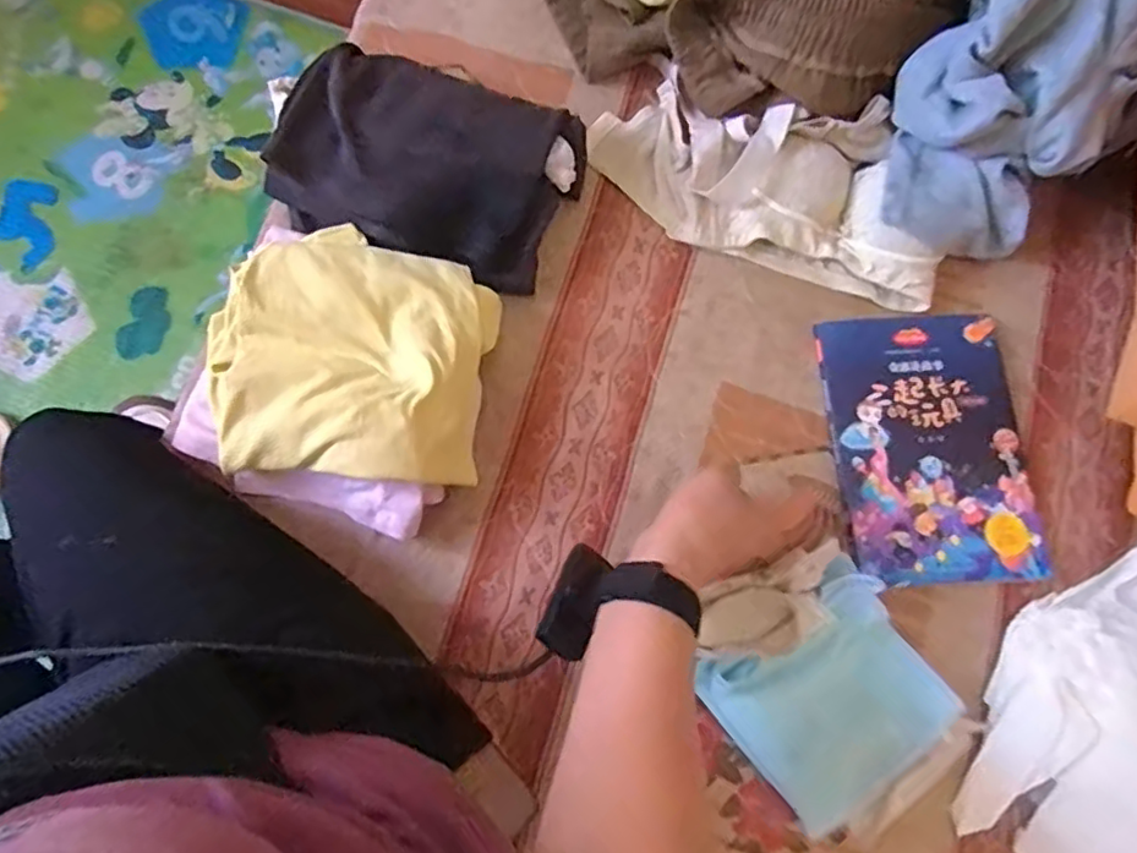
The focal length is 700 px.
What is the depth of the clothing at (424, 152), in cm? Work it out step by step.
Edges: (282, 103), (580, 195)
Physical span ~ 26.2 cm
Apparent span = sqrt((580 - 282)**2 + (195 - 103)**2) = 312 px
Depth = focal length * physical span / apparent span = 700 * 26.2 / 312 = 58.8 cm
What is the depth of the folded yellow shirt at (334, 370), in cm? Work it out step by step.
Edges: (204, 346), (494, 346)
Physical span ~ 21.9 cm
Apparent span = 494 - 204 = 290 px
Depth = focal length * physical span / apparent span = 700 * 21.9 / 290 = 52.9 cm
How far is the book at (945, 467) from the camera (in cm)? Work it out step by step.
Edges: (904, 315), (957, 582)
Physical span ~ 22.2 cm
Apparent span = sqrt((957 - 904)**2 + (582 - 315)**2) = 272 px
Depth = focal length * physical span / apparent span = 700 * 22.2 / 272 = 57.1 cm
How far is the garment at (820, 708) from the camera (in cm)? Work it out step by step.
Edges: (730, 578), (909, 808)
Physical span ~ 21.1 cm
Apparent span = sqrt((909 - 730)**2 + (808 - 578)**2) = 291 px
Depth = focal length * physical span / apparent span = 700 * 21.1 / 291 = 50.8 cm
